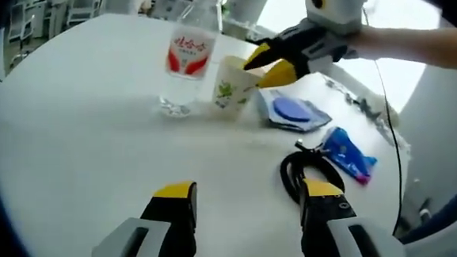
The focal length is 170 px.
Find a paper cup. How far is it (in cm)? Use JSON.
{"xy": [236, 82], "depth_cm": 22.6}
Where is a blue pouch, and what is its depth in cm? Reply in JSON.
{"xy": [338, 147], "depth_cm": 30.0}
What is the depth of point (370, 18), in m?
1.743
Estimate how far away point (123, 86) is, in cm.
21.2
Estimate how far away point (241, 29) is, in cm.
308.7
